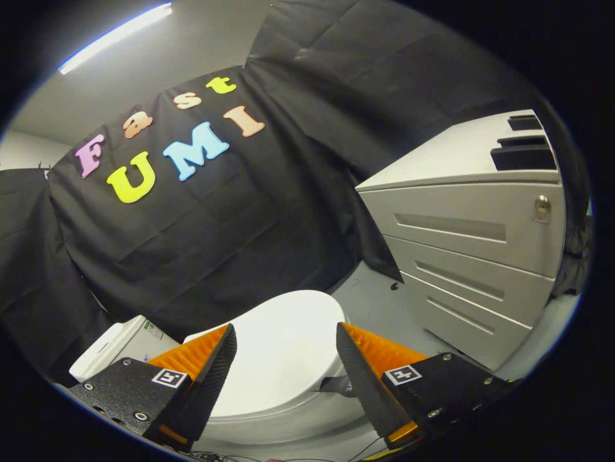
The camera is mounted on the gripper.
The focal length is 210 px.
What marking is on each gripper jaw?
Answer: a black-and-white square marker
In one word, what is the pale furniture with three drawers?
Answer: cabinet
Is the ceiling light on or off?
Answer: on
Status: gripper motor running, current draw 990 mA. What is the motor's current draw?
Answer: 990 mA
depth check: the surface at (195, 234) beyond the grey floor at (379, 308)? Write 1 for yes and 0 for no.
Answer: 1
